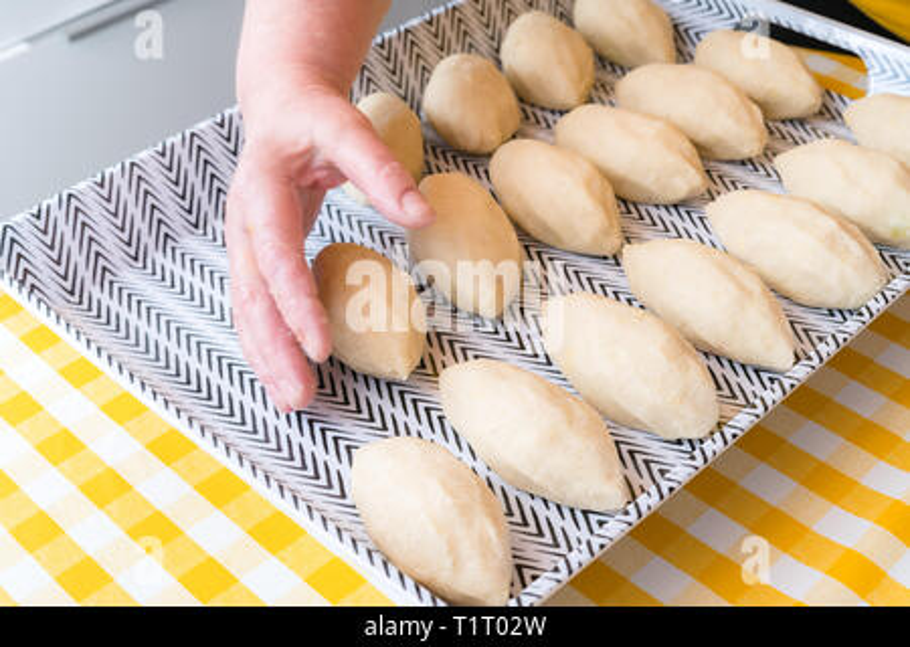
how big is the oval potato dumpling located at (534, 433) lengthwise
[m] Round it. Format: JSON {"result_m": 0.09}
